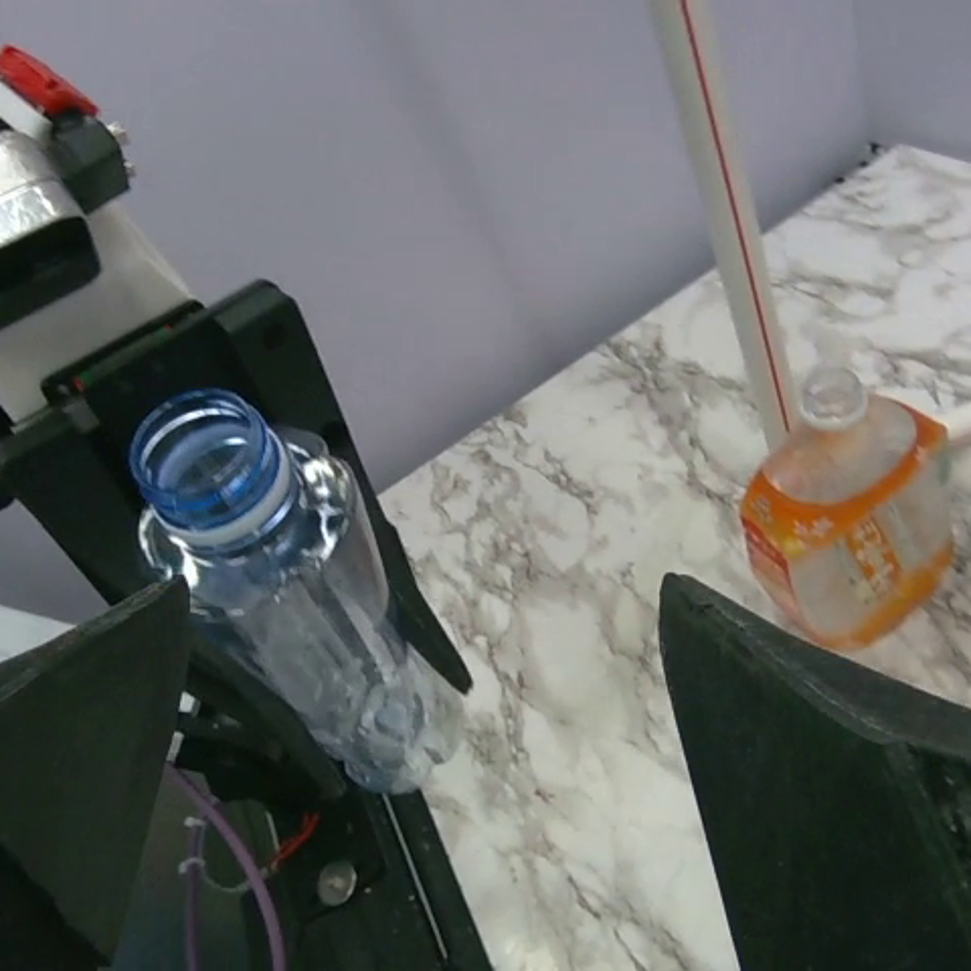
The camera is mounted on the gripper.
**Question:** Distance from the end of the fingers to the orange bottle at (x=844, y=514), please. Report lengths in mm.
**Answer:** around 328mm

